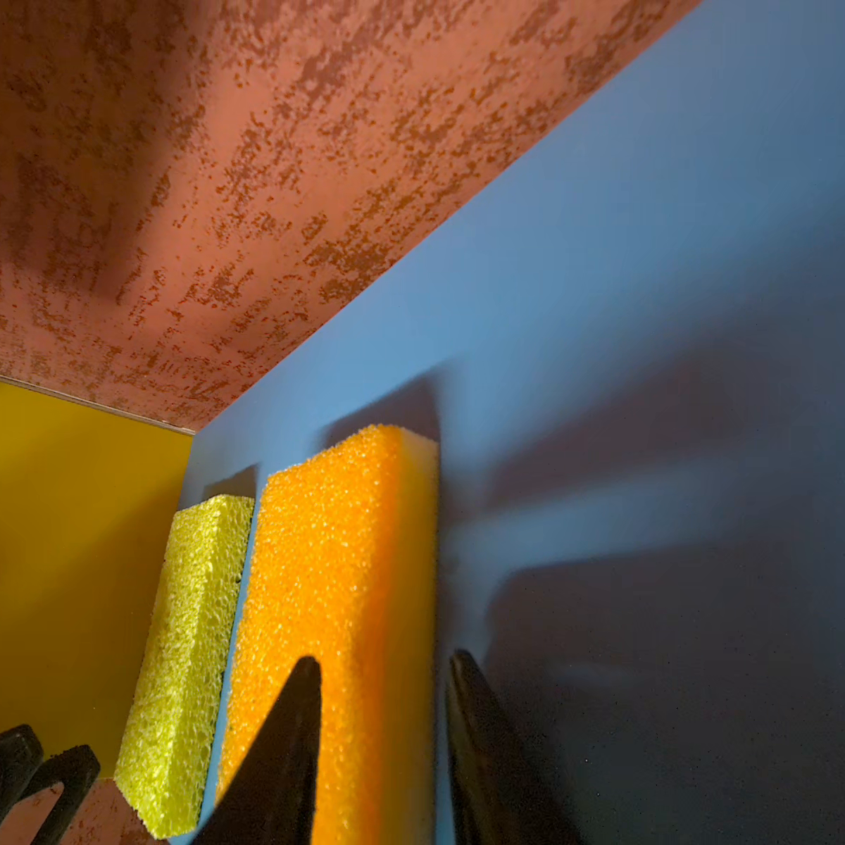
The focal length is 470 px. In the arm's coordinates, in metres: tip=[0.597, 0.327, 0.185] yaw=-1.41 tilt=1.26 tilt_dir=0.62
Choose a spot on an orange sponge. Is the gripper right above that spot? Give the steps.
Orange sponge: at (329, 584)
Spot straight below the gripper: (398, 685)
Error right in the image: about -0.020 m
Error up in the image: about 0.021 m
Image right, in the arm's axes = (cos(yaw), sin(yaw)) = (cos(-1.41), sin(-1.41)) = (0.160, -0.987)
Image up, in the arm's axes = (-sin(yaw), cos(yaw)) = (0.987, 0.160)
Move = error right * image right + error up * image up = -0.020 * (0.160, -0.987) + 0.021 * (0.987, 0.160) = (0.018, 0.023) m
Goal = tip + move = (0.597, 0.327) + (0.018, 0.023) = (0.615, 0.350) m
Distance to move = sqrt(0.018^2 + 0.023^2) = 0.029 m
Lined up (within 0.02 m)? 0.029 >= 0.02, so no
